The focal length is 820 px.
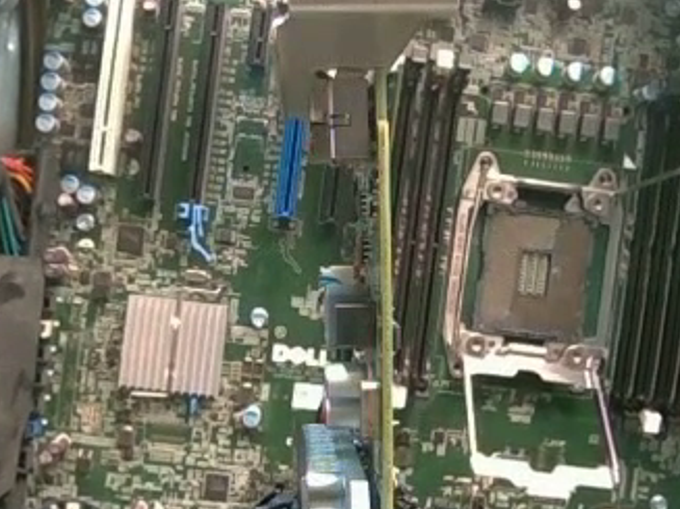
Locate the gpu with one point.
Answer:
[381, 399]

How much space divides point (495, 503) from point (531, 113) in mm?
179

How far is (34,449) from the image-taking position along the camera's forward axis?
35.6cm

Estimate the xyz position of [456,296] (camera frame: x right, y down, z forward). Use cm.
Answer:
(5.2, 1.9, 37.3)

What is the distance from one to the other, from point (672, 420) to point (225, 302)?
20.7 cm

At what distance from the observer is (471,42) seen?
0.38 metres

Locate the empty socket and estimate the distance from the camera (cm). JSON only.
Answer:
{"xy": [535, 277], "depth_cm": 37.7}

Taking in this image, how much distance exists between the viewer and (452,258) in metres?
0.37

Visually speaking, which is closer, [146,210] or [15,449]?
[15,449]

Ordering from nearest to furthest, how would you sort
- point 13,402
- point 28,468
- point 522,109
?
point 13,402 < point 28,468 < point 522,109

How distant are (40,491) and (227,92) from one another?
19.8cm

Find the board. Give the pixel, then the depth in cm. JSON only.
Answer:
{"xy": [177, 460], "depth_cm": 36.3}

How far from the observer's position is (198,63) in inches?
14.38

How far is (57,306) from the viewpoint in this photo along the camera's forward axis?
1.178 feet

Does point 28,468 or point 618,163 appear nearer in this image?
point 28,468

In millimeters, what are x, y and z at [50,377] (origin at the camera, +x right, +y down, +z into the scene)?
(-129, 55, 358)

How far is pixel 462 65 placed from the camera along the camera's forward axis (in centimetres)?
35.9

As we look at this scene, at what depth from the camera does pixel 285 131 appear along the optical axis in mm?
365

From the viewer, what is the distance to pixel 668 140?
1.256 feet

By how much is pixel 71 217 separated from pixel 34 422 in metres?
0.09

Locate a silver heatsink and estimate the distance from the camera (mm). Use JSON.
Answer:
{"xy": [171, 345], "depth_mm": 358}
